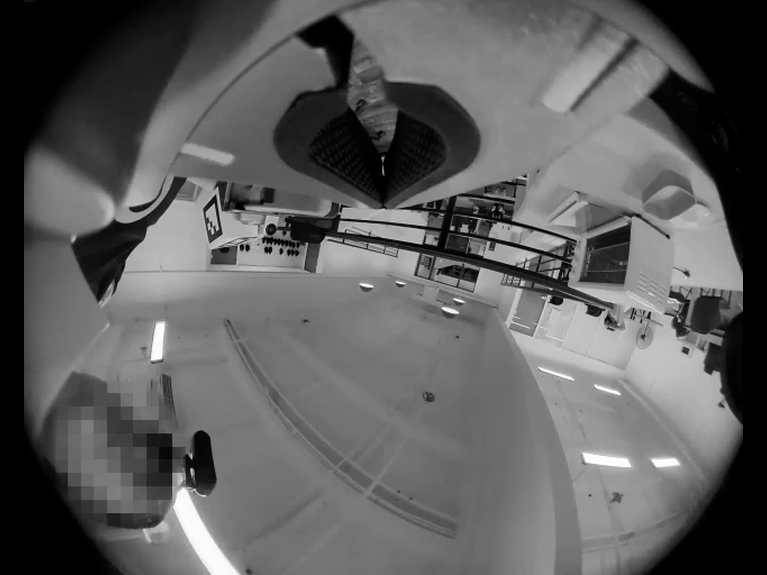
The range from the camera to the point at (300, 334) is thirteen feet.
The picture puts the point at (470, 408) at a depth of eight feet.
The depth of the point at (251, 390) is seven feet.
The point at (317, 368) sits ten feet from the camera.
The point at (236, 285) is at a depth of thirteen feet.
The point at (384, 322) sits seventeen feet from the camera.
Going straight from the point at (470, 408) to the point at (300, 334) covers thirteen feet.
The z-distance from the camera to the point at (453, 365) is twelve feet.
